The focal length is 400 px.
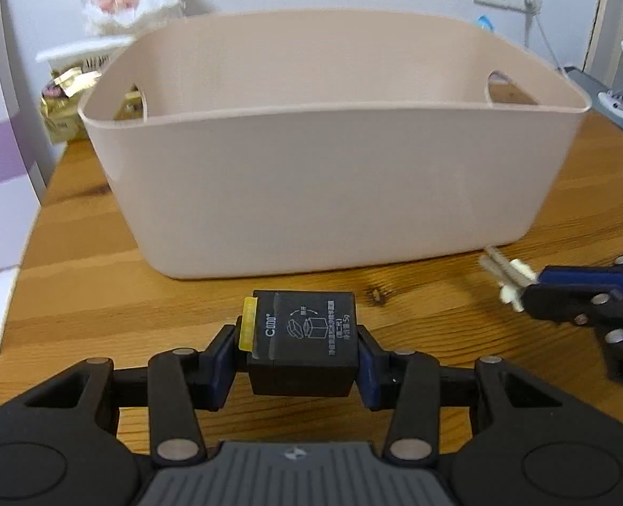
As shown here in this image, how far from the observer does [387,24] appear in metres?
0.314

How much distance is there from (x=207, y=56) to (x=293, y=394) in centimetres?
29.2

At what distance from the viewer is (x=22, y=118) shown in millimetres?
468

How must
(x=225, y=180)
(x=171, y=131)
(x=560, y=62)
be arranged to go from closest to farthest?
(x=171, y=131)
(x=225, y=180)
(x=560, y=62)

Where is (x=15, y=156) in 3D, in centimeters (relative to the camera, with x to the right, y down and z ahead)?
(-44.1, -14.1, 46.0)

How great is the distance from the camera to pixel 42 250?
0.262 metres

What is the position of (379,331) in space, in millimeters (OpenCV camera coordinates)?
(39, 45, 224)

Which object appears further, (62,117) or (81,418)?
(62,117)

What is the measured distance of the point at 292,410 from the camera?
19.0cm

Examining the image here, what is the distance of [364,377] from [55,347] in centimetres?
19.7

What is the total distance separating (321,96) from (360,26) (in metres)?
0.078

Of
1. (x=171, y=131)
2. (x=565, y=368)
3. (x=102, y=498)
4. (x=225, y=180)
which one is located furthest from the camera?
(x=565, y=368)

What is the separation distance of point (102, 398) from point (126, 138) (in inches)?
4.70

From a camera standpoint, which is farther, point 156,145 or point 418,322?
point 418,322

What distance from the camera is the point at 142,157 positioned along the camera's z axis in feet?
0.534

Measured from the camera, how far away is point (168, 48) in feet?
0.945

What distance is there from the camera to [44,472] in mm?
46

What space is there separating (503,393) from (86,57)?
0.451 metres

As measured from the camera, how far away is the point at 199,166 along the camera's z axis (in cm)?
16.9

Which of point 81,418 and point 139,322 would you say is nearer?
point 81,418

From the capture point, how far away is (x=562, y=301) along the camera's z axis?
0.165m

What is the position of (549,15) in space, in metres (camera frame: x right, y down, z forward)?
(0.527, -0.509, 0.634)

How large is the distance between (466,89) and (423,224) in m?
0.198
